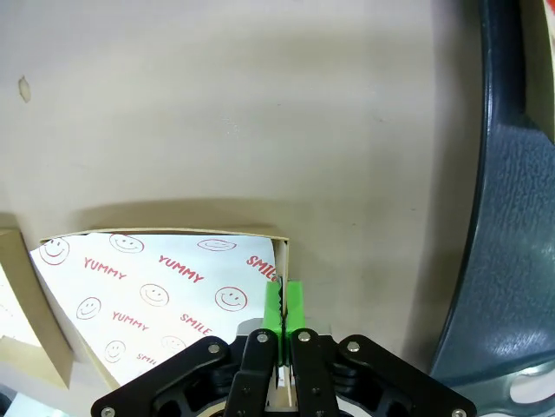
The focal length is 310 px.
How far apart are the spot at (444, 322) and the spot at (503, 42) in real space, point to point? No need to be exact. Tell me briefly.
I'd say 15 cm.
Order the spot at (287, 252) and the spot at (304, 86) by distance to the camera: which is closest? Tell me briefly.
Should be the spot at (304, 86).
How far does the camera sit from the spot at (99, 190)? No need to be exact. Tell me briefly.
It's about 15 cm away.
